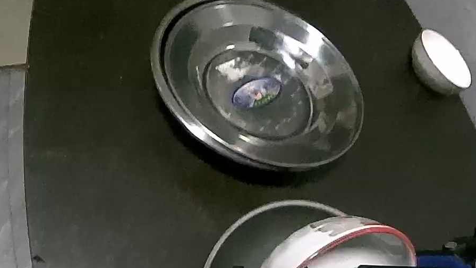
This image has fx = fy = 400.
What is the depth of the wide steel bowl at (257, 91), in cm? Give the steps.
Real size ≈ 16.1 cm
Opposite edges: (157, 31), (357, 136)
Size in pixels = √((357 − 157)² + (136 − 31)²) = 226 px
Distance = focal length × real size / size in pixels = 400 × 16.1 / 226 = 28.5 cm
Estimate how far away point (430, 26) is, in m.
0.50
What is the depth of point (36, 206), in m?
0.20
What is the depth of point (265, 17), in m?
0.31
